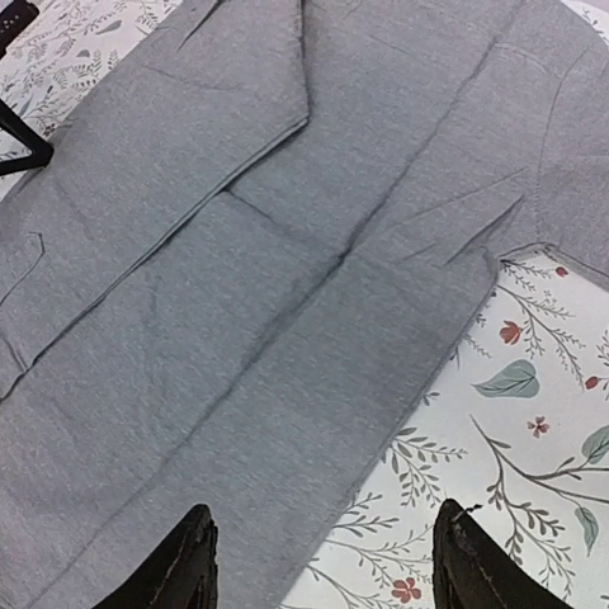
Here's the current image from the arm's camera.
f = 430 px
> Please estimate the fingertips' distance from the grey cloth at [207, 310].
154 mm away.
